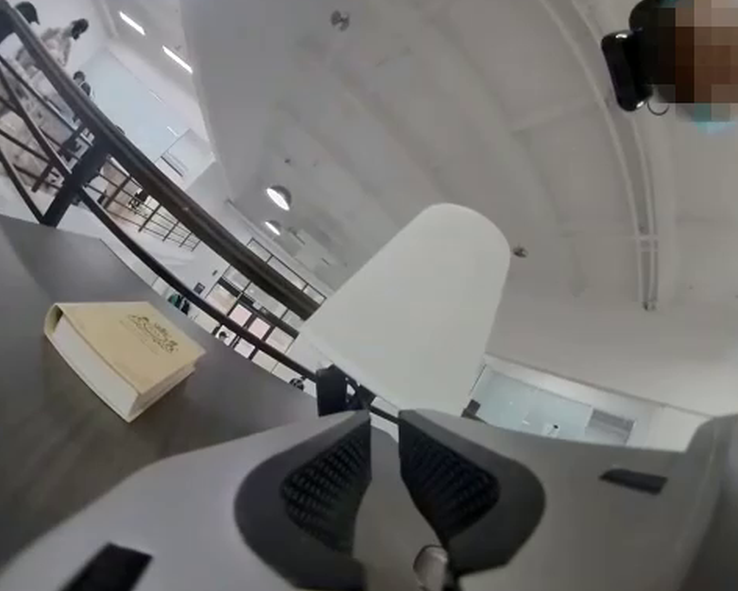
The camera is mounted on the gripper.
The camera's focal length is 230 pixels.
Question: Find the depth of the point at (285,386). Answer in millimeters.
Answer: 688 mm, roughly.

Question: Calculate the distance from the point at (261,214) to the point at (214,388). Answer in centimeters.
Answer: I get 522.6 cm.

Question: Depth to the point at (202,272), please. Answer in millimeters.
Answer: Its depth is about 4781 mm.

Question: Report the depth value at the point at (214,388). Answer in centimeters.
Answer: Its depth is about 38.6 cm.

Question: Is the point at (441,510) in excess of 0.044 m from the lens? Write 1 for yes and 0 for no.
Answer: 1

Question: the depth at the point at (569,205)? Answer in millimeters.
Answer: Estimated at 2068 mm.

